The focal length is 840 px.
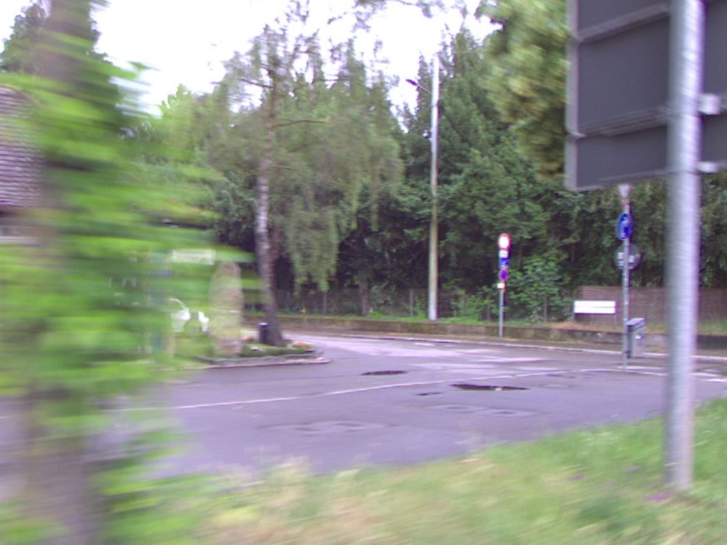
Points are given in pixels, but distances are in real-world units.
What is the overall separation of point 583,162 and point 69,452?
5147mm

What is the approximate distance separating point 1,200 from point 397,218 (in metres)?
24.3

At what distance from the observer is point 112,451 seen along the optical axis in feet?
24.7

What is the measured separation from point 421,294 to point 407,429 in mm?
31165

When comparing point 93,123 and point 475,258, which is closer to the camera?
point 93,123

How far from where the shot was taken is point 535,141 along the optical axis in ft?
42.4

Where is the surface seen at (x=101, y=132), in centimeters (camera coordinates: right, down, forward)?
(-96, -50, 300)

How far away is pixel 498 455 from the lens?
7.68 m

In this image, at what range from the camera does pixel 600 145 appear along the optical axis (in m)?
7.68

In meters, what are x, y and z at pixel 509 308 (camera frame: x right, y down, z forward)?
(5.36, 1.37, 33.97)

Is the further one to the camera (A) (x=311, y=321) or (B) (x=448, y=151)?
(A) (x=311, y=321)

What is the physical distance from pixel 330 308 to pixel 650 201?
645 inches

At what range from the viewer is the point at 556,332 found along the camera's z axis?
3217cm

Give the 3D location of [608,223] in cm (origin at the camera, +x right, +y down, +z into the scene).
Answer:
(836, -159, 3254)

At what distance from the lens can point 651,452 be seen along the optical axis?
7.99 m

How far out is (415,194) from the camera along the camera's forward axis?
3580cm

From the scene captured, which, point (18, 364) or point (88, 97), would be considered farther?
point (18, 364)

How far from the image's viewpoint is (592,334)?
31788mm

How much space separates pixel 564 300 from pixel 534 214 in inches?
127

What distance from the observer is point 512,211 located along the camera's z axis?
34.1 m

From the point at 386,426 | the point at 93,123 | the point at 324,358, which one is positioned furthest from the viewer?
the point at 324,358

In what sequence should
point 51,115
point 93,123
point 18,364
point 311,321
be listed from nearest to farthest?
point 51,115 → point 93,123 → point 18,364 → point 311,321

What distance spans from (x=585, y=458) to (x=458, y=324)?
1049 inches
